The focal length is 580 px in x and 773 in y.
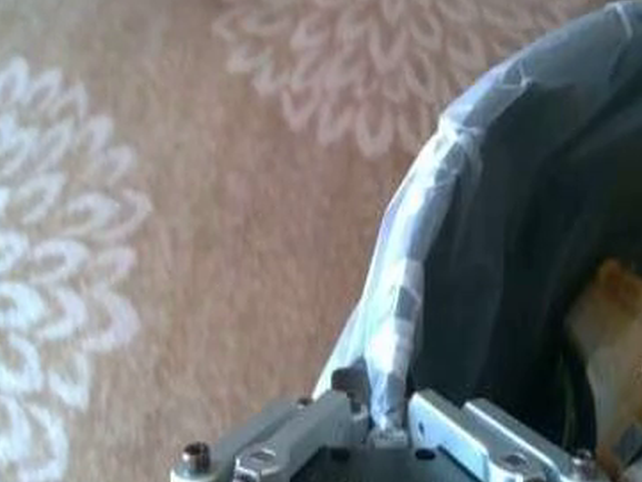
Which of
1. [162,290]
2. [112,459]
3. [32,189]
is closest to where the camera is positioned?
[112,459]

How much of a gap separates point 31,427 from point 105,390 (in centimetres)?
6.2

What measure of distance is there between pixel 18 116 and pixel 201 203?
0.781 ft

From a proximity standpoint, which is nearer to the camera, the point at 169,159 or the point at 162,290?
the point at 162,290

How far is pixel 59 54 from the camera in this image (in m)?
0.680

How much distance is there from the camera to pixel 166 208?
1.888ft

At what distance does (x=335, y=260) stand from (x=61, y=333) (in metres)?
0.250

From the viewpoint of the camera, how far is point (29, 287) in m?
0.547

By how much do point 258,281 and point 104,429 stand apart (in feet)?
0.516

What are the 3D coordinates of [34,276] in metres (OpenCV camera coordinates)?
(-0.269, 0.024, 0.552)

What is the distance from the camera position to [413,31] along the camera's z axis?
0.661 m

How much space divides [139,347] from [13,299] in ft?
0.433

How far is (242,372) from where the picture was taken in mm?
499

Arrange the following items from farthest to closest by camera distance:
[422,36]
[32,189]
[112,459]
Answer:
[422,36]
[32,189]
[112,459]

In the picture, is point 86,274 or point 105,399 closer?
point 105,399

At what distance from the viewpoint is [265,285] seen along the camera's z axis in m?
0.532

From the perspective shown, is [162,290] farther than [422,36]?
No

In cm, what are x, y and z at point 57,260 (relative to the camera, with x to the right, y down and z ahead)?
(-25.0, 1.3, 55.8)

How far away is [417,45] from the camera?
25.63 inches

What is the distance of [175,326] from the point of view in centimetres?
52.1

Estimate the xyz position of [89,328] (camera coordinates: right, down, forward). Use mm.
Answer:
(-206, 58, 525)

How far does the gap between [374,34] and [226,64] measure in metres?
0.173

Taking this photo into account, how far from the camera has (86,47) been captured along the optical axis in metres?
0.684
